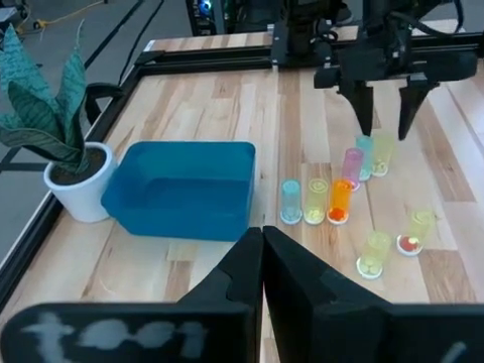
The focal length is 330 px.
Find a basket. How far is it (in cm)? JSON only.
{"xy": [179, 187], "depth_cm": 49.1}
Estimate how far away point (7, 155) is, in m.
2.04
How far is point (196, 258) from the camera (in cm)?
40.6
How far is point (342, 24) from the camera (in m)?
0.79
